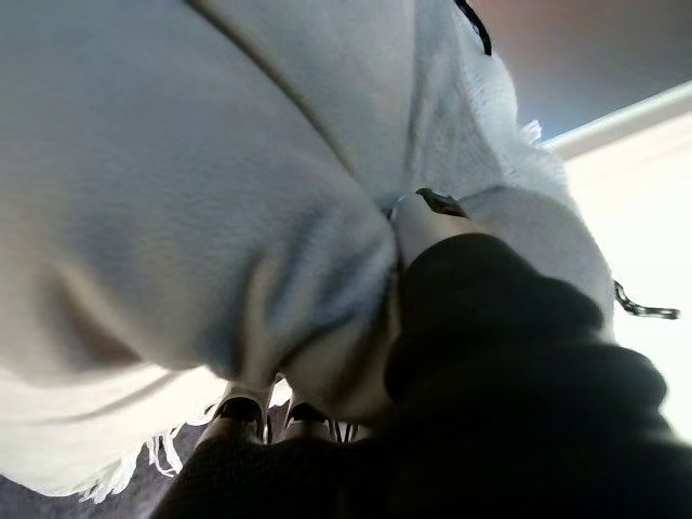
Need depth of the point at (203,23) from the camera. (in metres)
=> Looks like 0.069 m.
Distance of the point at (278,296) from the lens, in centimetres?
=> Roughly 7.0 cm from the viewpoint.
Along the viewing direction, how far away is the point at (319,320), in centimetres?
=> 7.2 cm from the camera.
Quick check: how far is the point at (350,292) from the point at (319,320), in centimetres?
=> That's roughly 0.9 cm.
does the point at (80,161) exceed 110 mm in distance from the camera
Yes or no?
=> No.
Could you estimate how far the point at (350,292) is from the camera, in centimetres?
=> Its depth is about 7.1 cm.
